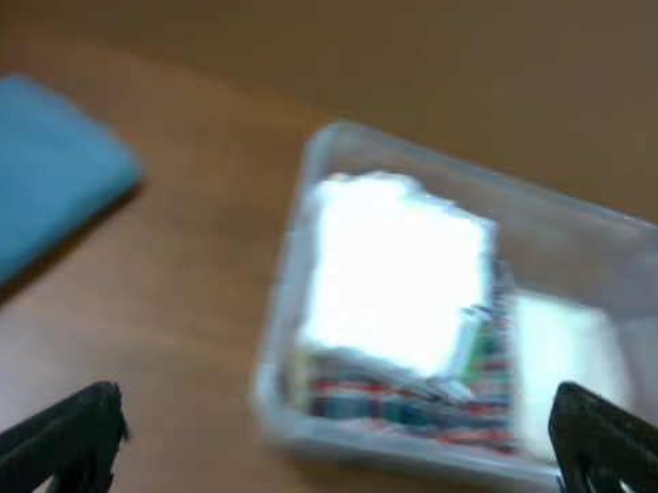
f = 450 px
how far left-right is the blue cloth near (14, 166) relative to the hand
Tell me briefly. -> About 29.5 centimeters left, I think.
how much do we shift the wrist sideways to center the fingers on the plaid cloth near (352, 397)
Tell me briefly. -> Approximately 1.0 centimeters right.
What is the projected distance from the fingertips to the plaid cloth near (352, 397) along the approach direction? Tell me briefly. -> Something like 16.8 centimeters.
